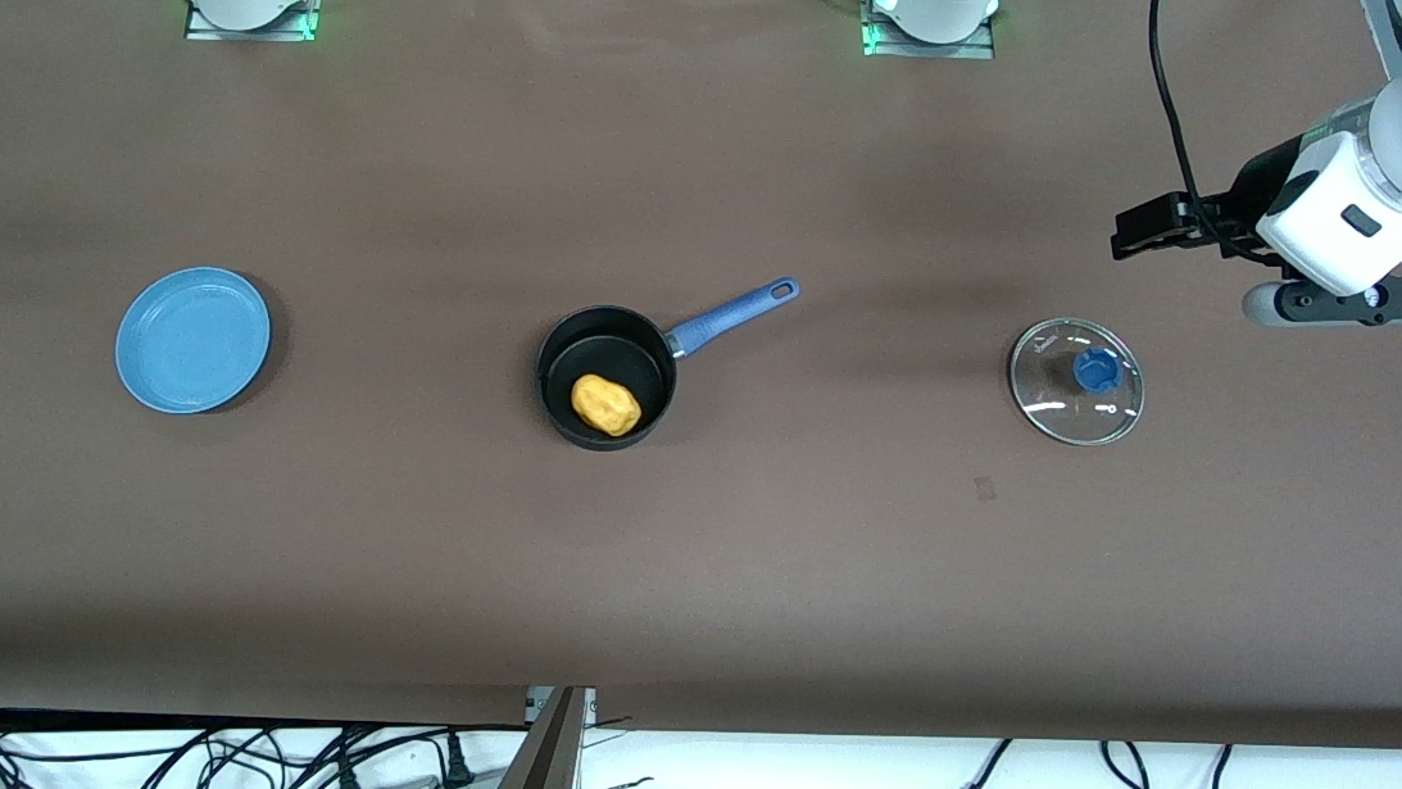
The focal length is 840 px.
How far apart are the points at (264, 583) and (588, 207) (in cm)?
63.5
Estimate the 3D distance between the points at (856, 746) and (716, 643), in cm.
18.9
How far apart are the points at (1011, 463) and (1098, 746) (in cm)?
32.4
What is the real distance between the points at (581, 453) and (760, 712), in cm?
36.2
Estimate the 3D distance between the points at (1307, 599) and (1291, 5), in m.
0.89
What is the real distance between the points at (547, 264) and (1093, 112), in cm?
82.5
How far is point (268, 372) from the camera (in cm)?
108.3
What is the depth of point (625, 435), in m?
1.01
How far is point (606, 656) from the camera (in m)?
0.98
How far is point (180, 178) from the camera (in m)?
1.18
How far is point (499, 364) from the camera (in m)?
1.09
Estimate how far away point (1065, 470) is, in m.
1.05
